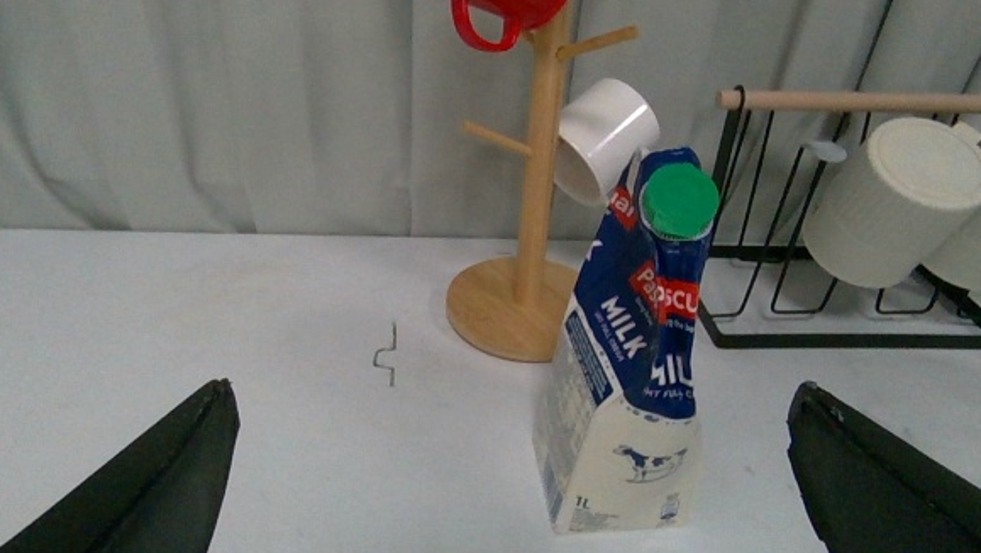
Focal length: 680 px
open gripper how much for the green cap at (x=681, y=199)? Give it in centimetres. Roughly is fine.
3
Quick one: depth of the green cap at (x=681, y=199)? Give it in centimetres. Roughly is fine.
28
